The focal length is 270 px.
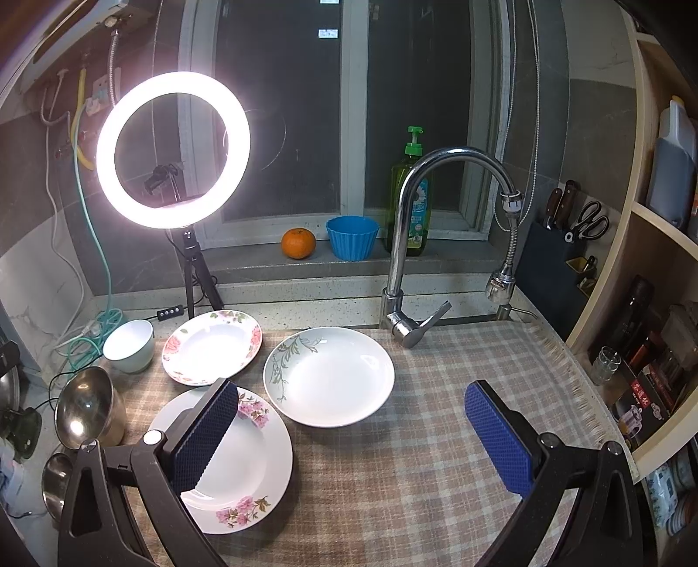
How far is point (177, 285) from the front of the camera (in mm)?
542

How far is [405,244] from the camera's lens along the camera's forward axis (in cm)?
38.3

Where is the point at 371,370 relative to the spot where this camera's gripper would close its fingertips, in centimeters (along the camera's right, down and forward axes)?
(3.0, 6.2, 25.8)

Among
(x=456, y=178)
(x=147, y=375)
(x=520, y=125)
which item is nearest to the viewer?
(x=147, y=375)

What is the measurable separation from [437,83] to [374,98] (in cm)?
17.5

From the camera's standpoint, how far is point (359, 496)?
24.8 cm

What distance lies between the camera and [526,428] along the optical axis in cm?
6.9

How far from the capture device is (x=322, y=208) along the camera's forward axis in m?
0.622

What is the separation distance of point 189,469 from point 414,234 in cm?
56.2

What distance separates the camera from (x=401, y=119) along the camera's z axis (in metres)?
0.511

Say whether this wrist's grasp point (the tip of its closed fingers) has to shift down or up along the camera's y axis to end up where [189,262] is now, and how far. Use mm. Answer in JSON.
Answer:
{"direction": "up", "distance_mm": 110}

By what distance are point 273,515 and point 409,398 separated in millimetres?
240

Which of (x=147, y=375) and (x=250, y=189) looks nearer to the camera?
(x=147, y=375)

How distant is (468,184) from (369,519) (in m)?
0.776

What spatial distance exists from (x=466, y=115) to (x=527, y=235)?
34.7cm

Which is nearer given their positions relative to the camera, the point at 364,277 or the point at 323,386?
the point at 323,386

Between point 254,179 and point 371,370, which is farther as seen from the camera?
point 254,179

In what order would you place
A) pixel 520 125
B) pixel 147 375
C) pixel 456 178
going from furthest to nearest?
pixel 456 178
pixel 520 125
pixel 147 375

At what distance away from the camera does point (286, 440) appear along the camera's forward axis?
277mm

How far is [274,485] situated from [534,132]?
31.04 inches

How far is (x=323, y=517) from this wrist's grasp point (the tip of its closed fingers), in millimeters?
222

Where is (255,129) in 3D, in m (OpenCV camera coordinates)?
(-0.213, -0.388, 0.484)

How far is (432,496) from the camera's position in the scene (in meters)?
0.244

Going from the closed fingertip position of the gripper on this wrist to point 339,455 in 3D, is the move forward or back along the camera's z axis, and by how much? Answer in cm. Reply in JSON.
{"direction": "forward", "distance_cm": 16.1}

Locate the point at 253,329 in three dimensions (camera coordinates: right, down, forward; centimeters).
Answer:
(-16.3, 4.5, 43.0)

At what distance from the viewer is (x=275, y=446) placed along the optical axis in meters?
0.272

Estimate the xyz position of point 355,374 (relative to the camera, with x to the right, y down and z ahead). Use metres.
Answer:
(0.007, 0.106, 0.390)
